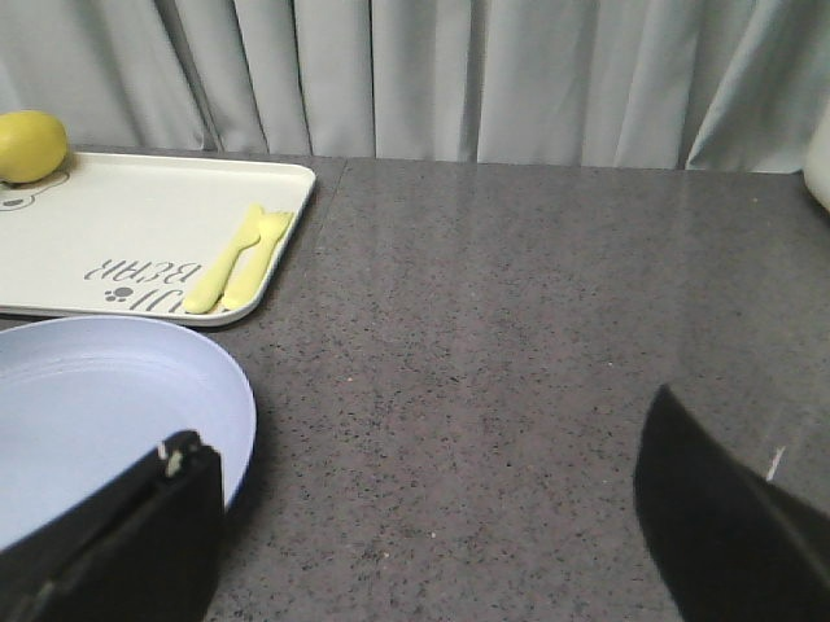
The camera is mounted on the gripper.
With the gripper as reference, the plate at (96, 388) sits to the left.
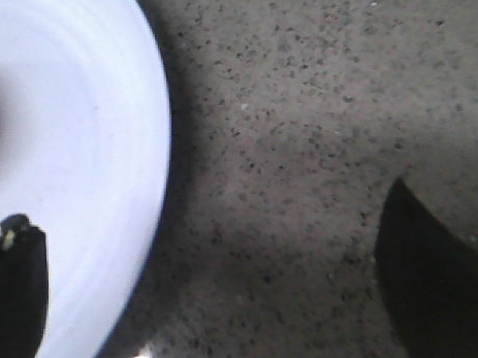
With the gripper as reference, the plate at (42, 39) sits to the left.
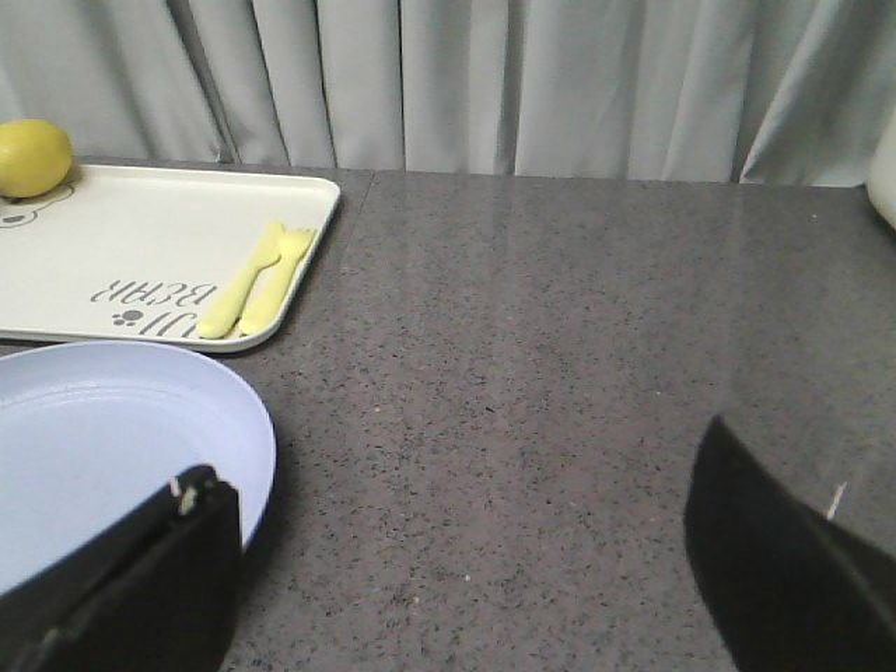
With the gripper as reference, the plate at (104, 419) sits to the left.
